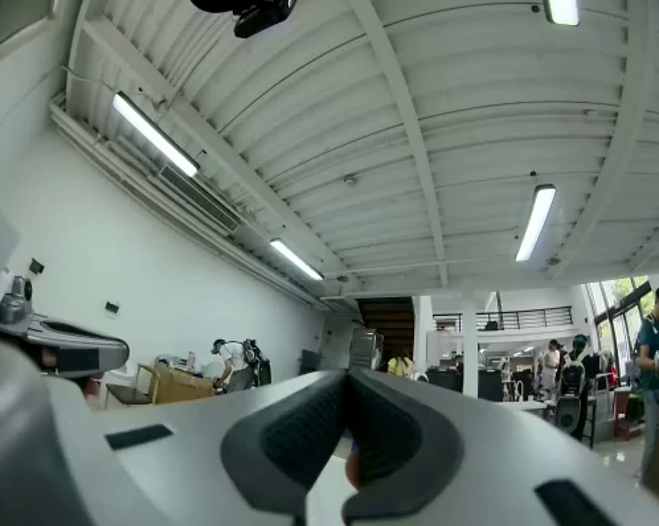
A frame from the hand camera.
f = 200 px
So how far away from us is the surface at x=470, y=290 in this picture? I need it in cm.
297.6 centimetres
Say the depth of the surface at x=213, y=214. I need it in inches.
100.6 inches
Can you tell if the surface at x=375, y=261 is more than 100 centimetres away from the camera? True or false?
True
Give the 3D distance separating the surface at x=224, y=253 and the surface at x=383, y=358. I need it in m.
4.106 metres
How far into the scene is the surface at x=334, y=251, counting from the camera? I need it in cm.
329.0 centimetres
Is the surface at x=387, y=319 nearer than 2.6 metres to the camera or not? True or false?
False
